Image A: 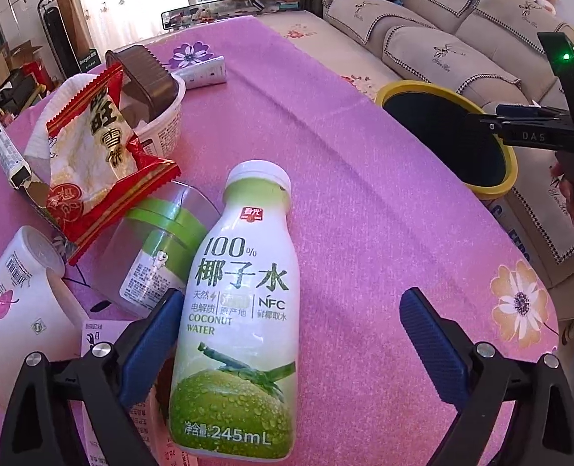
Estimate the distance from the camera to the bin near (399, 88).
approx. 0.379 m
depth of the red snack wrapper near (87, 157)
approx. 0.132 m
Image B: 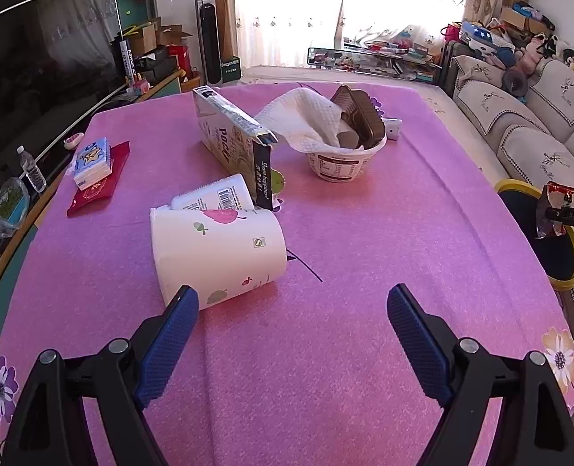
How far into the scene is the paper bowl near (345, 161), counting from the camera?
approx. 0.251 m
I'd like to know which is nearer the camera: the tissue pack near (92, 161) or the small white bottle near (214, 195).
the small white bottle
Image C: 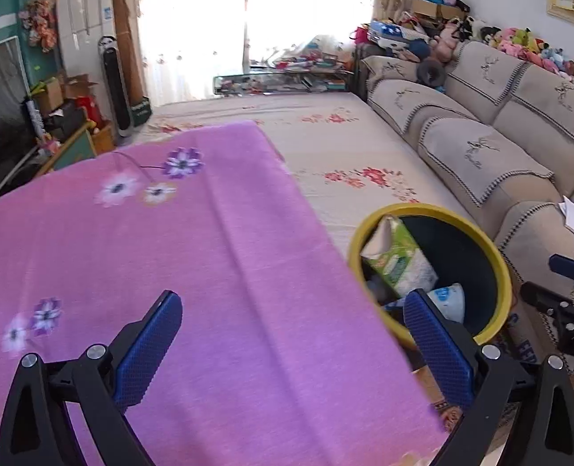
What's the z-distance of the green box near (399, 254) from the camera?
approx. 0.360 m
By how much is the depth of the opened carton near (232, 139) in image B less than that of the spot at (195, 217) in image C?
0.039 m
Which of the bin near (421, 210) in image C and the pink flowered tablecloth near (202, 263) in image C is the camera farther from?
the bin
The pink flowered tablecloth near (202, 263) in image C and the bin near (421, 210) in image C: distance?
approx. 0.309 m
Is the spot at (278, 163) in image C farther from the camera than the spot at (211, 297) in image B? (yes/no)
yes
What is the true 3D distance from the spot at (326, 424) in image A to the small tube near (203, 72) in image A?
approx. 0.333 m
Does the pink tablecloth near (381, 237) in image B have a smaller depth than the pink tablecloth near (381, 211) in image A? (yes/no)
no
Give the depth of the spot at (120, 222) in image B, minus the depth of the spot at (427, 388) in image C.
0.086 m
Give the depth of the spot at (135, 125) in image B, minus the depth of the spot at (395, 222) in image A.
0.175 m
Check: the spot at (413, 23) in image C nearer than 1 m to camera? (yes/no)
no
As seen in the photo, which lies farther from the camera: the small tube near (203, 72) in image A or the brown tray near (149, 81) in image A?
the small tube
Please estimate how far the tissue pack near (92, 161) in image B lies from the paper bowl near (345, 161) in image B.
approx. 0.307 m
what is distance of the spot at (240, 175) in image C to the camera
approx. 0.332 m
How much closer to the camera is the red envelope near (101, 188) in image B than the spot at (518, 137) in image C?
0.812 m
